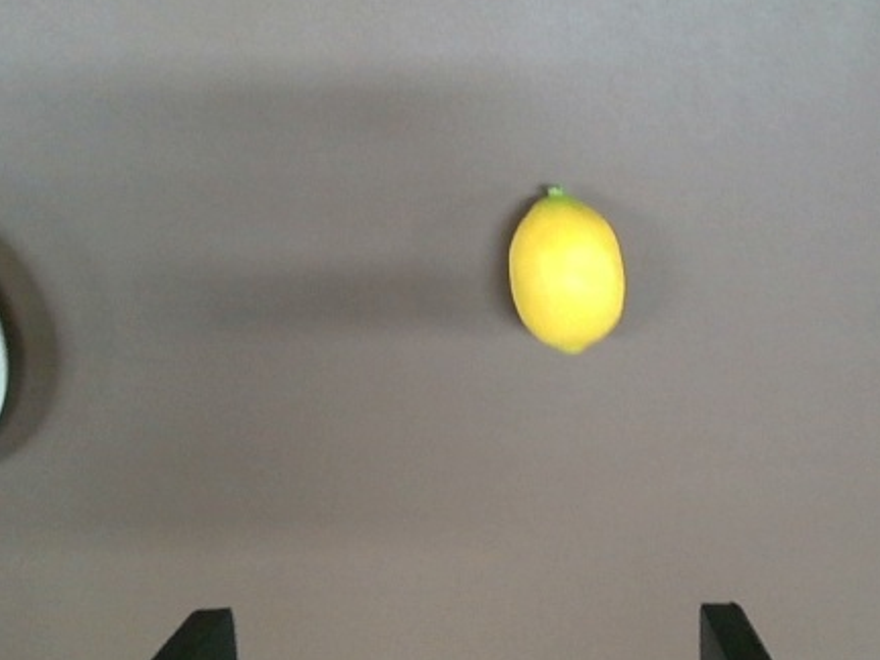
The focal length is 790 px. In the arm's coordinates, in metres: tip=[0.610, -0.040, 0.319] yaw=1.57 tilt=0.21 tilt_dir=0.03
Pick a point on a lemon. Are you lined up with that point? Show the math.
Lemon: at (565, 253)
Spot straight below the gripper: (494, 259)
Gap right in the picture: about 0.038 m
Gap up in the picture: about 0.016 m
Picture right, in the arm's axes = (cos(yaw), sin(yaw)) = (cos(1.57), sin(1.57)) = (0.001, 1.000)
Picture up, in the arm's axes = (-sin(yaw), cos(yaw)) = (-1.000, 0.001)
Move = gap right * picture right + gap up * picture up = 0.038 * (0.001, 1.000) + 0.016 * (-1.000, 0.001) = (-0.016, 0.038) m
Target = tip + move = (0.610, -0.040) + (-0.016, 0.038) = (0.594, -0.002) m
Distance to move = sqrt((-0.016)^2 + 0.038^2) = 0.041 m
Lined up (within 0.02 m)? 0.041 >= 0.02, so no
